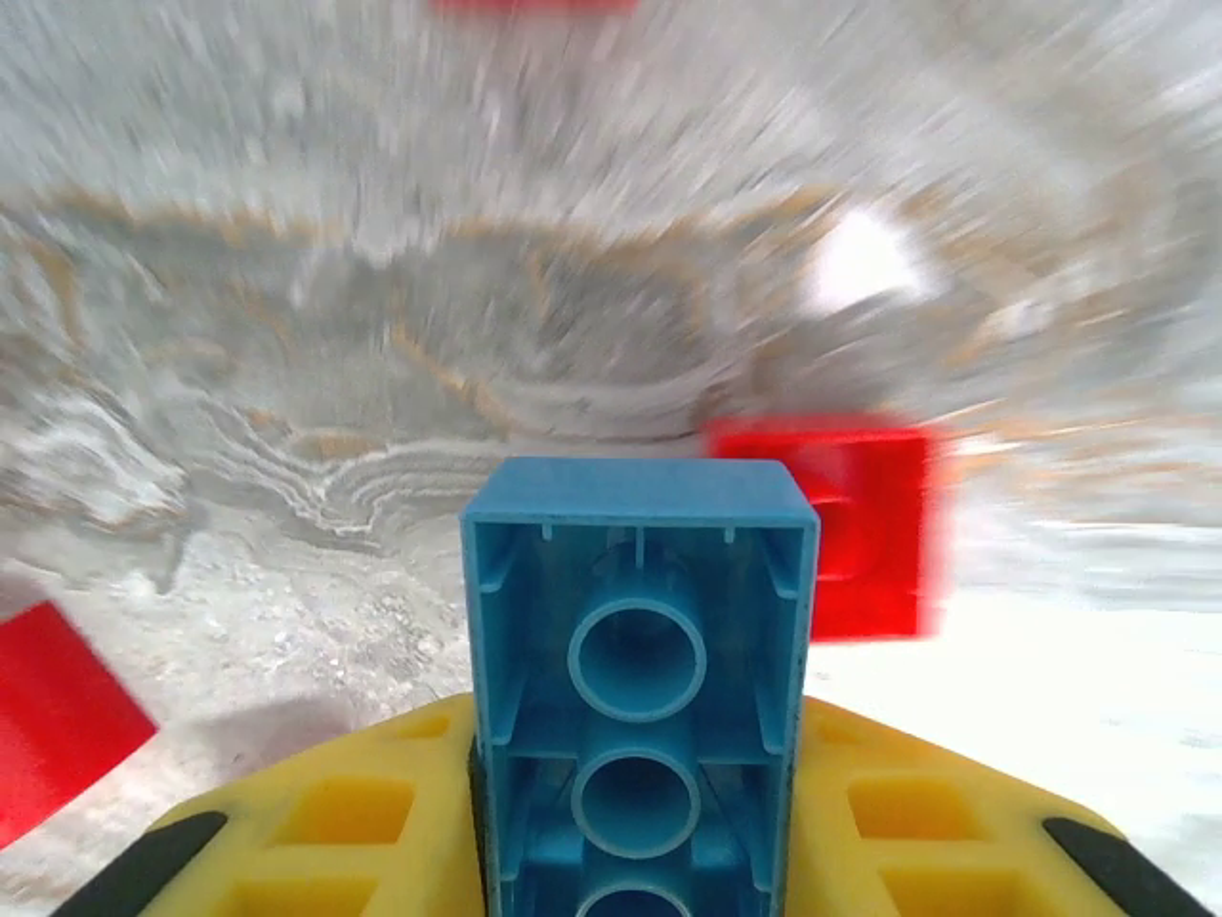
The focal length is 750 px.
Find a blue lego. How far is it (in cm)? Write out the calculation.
Location: (638, 591)
Endpoints: (476, 687), (800, 687)
Size in the image = 800 - 476 = 324 px
True size ~ 3.0 cm
Distance from the camera = focal length * true size / size in the image = 750 * 3.0 / 324 = 6.9 cm
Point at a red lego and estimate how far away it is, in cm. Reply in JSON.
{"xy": [69, 721], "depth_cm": 12.9}
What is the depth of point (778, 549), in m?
0.070
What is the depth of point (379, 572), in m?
0.133
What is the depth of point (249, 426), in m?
0.128
